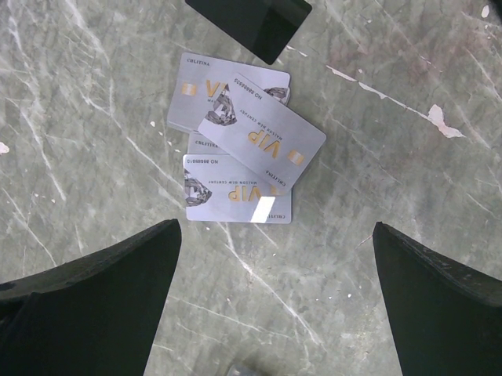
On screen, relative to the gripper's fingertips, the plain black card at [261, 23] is higher.
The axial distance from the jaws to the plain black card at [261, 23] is 7.0 in.
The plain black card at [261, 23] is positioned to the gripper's left.
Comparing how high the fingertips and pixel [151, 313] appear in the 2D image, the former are higher.
